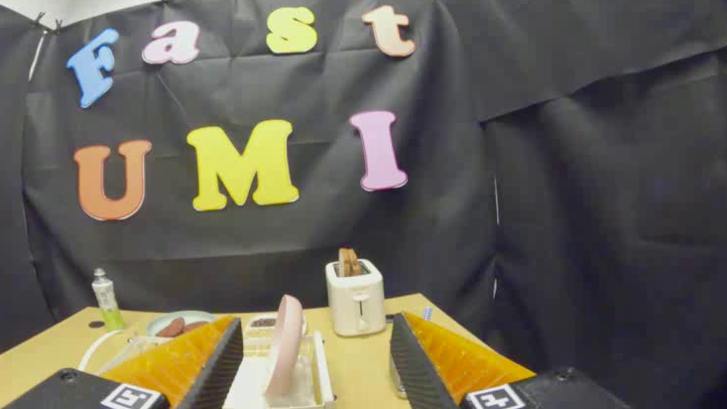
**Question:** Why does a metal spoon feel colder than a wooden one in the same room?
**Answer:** Metal conducts heat away from your hand faster than wood does.

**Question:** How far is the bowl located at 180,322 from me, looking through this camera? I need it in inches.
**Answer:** 29.1

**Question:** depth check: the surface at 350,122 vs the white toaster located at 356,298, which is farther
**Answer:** surface at 350,122

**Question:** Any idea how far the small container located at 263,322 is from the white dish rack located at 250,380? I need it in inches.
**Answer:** 12.9

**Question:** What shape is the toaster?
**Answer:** Boxy with rounded corners

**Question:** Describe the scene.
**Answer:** A gripper with orange and black fingers reaches toward a light wooden table holding a white toaster, a bottle and some dishes. Behind the table, a black cloth backdrop carries large colourful letters spelling "Fast UMI".

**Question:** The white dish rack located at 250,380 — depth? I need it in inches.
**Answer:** 19.4

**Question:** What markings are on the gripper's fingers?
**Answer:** Each finger has a square black-and-white marker on it.

